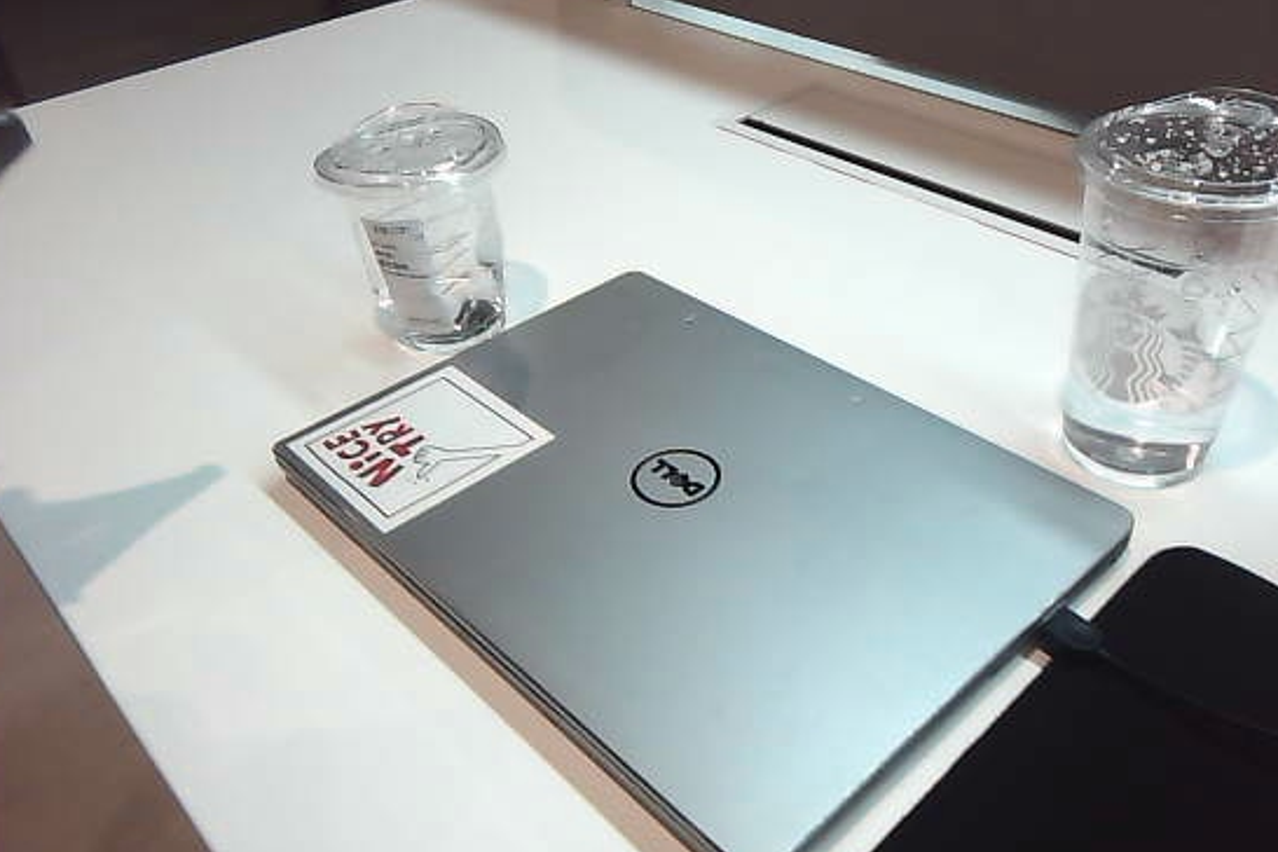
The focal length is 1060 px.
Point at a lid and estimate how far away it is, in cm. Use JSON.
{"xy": [417, 141], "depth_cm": 54.6}
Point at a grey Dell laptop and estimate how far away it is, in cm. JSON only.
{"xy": [729, 555], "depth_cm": 43.5}
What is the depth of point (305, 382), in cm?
58.0
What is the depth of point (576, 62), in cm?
95.7
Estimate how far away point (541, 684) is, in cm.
39.1
